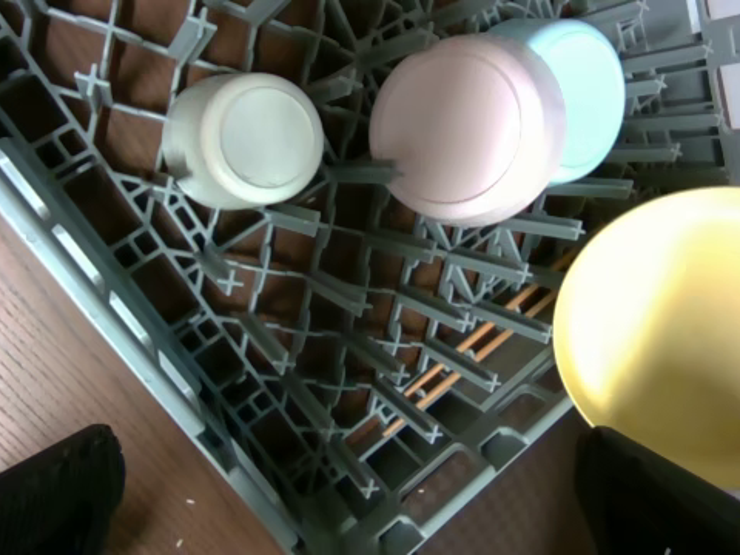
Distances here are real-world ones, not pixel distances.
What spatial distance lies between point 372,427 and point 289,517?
0.14 meters

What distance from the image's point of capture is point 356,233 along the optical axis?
0.36m

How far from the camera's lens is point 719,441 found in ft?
1.07

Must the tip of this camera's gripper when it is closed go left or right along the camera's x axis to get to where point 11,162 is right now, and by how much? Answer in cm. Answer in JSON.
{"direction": "left", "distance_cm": 15.0}

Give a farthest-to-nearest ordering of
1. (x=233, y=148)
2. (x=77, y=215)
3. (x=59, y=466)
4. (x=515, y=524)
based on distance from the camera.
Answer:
(x=515, y=524), (x=77, y=215), (x=233, y=148), (x=59, y=466)

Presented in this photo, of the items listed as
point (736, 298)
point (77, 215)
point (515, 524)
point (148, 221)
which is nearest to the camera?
point (77, 215)

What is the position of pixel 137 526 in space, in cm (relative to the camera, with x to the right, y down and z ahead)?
(-16.3, 17.5, 33.9)

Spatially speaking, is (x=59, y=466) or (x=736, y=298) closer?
(x=59, y=466)

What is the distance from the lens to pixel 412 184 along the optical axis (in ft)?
0.98

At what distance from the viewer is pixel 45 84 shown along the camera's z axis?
26.0cm

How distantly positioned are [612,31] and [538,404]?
1.063 ft

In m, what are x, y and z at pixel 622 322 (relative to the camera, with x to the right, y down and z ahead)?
(0.167, 0.030, 0.340)

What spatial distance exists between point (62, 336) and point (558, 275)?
14.59 inches

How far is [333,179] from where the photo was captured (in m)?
0.35

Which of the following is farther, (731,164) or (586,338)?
(731,164)

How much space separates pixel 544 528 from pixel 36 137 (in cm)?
57.8

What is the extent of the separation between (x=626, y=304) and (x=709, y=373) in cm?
7.0

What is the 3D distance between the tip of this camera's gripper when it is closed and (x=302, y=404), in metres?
0.24

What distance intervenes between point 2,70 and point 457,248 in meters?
0.32

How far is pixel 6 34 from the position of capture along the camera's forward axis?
24.6 centimetres

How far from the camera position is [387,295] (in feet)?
1.28

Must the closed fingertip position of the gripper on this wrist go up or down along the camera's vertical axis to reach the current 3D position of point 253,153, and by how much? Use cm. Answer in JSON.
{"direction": "up", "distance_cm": 9.0}

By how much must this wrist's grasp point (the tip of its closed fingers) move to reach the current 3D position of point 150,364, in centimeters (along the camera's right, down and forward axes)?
(-9.5, 0.6, 12.9)

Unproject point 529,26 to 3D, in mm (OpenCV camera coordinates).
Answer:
(101, -159, 323)

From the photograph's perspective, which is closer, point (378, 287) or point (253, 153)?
point (253, 153)

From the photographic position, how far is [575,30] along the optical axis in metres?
0.32

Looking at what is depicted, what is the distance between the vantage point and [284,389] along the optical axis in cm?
36.0
